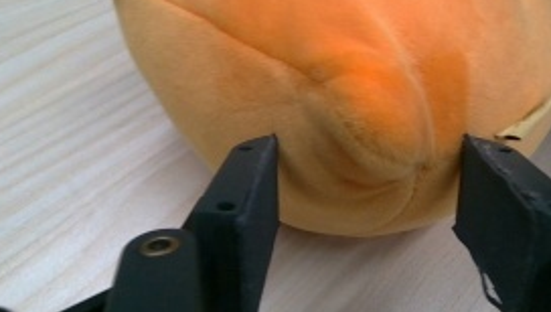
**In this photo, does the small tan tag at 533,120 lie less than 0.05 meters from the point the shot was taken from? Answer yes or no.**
no

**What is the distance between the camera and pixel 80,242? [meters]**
Depth: 0.154 meters.

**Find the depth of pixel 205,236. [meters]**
Around 0.074 meters.

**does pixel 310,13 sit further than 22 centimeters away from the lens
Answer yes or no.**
no

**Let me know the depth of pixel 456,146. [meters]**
Pixel 456,146 sits about 0.094 meters away.

